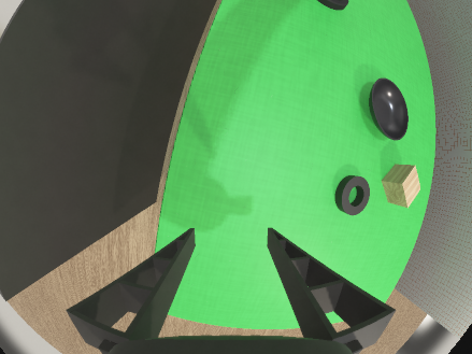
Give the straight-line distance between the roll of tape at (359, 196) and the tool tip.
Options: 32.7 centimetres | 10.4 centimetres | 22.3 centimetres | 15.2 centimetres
22.3 centimetres

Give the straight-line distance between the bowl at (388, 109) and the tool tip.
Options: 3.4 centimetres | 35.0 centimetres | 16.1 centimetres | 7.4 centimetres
35.0 centimetres

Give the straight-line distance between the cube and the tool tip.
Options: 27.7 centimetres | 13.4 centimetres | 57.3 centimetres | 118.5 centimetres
27.7 centimetres

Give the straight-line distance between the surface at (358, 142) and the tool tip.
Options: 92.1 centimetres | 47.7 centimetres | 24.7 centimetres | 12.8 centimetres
24.7 centimetres

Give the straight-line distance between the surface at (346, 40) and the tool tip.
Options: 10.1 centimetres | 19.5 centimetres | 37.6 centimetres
37.6 centimetres

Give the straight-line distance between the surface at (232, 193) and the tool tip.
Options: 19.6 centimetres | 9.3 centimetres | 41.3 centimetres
9.3 centimetres

